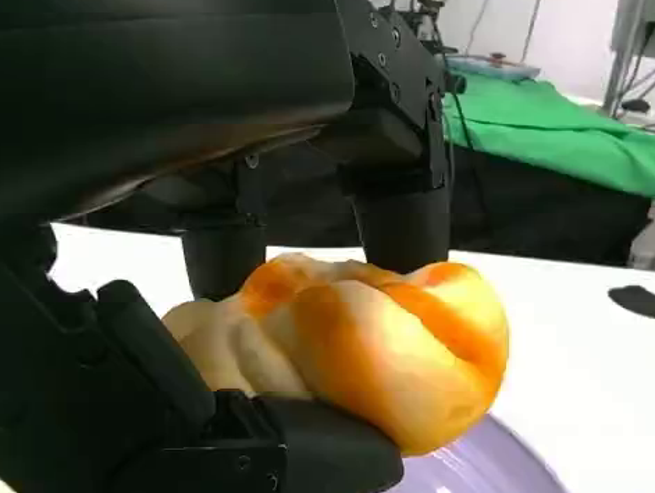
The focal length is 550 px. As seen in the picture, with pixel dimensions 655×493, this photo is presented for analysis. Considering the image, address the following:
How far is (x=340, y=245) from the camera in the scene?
731 millimetres

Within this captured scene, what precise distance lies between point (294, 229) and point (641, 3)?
1.001 meters

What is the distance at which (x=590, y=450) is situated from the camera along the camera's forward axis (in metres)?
0.282

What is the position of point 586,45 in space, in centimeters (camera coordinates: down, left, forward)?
(-70.1, -89.7, 185.3)

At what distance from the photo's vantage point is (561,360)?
36.7cm

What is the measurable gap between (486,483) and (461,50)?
1.911m

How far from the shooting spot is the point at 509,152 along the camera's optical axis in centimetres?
68.6

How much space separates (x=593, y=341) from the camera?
0.397m

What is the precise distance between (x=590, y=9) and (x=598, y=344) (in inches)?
71.19

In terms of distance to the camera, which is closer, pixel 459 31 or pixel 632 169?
pixel 632 169

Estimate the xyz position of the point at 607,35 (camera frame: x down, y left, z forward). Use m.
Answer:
(-0.728, -0.959, 1.827)

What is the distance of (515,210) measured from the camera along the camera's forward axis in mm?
719

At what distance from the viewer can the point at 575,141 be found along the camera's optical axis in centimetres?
69.2

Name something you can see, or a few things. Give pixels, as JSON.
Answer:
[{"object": "bread", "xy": [356, 357]}]

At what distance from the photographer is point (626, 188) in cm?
69.0

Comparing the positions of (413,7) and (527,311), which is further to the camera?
(413,7)

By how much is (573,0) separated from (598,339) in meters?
1.793

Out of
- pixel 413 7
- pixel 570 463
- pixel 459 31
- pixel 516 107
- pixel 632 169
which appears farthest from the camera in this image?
pixel 459 31
